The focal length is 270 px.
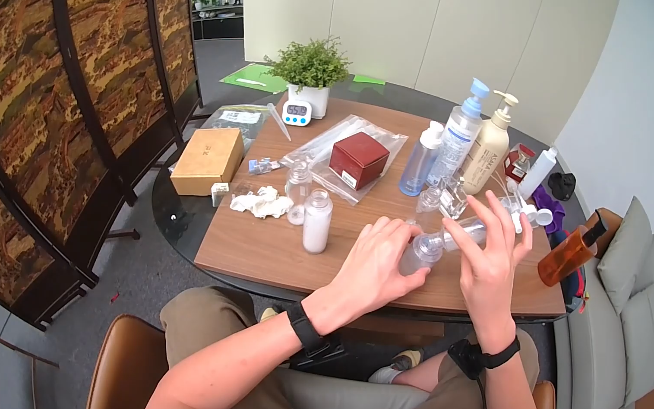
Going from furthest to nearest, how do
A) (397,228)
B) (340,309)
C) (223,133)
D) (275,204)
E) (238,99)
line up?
(238,99), (223,133), (275,204), (397,228), (340,309)

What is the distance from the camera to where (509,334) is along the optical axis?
264mm

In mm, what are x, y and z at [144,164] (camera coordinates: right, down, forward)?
(-1099, -261, 1316)

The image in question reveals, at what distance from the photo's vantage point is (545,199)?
57.3cm

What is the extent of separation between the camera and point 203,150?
19.56 inches

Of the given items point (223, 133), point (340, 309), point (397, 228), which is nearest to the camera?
point (340, 309)

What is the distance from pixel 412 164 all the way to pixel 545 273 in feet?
1.240

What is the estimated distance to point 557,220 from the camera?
0.536 meters

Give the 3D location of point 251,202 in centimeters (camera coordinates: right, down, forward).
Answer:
(-12.8, -0.4, 43.8)

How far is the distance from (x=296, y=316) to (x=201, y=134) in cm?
45.3

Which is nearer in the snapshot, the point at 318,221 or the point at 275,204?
the point at 318,221

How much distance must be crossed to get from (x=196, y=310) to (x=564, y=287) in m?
0.780

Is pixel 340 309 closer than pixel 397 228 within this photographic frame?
Yes

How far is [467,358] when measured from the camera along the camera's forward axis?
293 millimetres

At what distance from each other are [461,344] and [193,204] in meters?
0.533

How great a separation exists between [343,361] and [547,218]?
80.7 cm

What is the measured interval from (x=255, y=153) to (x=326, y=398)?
57.6 centimetres

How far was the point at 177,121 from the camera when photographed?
1428 millimetres

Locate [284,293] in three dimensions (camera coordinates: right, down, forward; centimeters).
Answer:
(-6.6, 13.6, 39.0)

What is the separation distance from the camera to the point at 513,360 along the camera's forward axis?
0.255 meters

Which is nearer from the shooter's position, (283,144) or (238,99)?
(283,144)

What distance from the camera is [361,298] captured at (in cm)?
30.4

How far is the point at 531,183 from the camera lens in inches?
21.49
